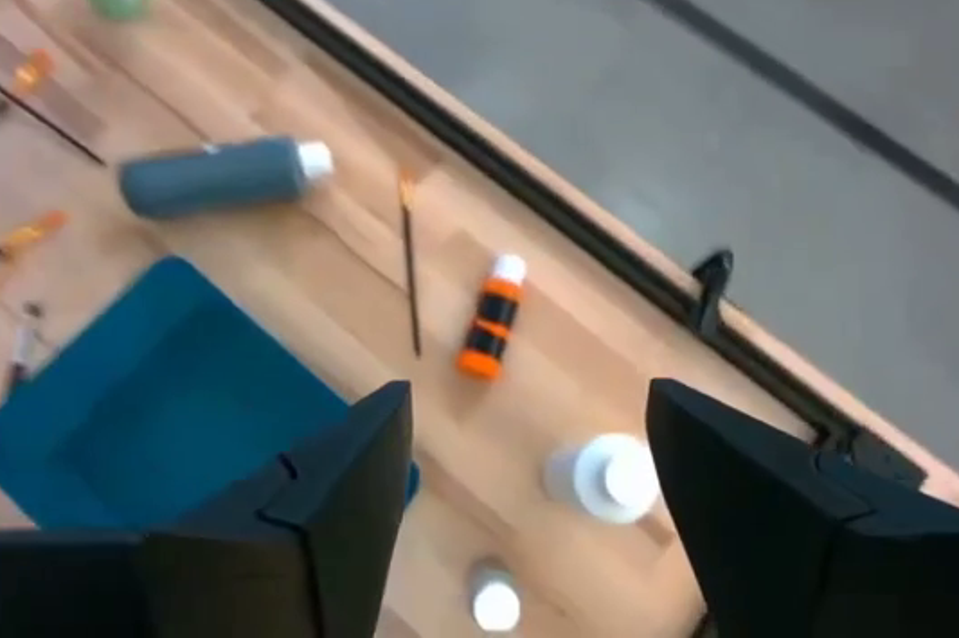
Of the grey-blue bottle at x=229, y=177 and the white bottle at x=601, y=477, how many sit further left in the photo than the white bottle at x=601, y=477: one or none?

one

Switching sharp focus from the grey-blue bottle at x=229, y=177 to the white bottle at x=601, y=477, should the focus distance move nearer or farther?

nearer

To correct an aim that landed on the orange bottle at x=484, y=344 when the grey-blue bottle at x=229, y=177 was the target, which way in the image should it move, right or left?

left

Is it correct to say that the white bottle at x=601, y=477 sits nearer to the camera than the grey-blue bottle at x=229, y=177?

yes

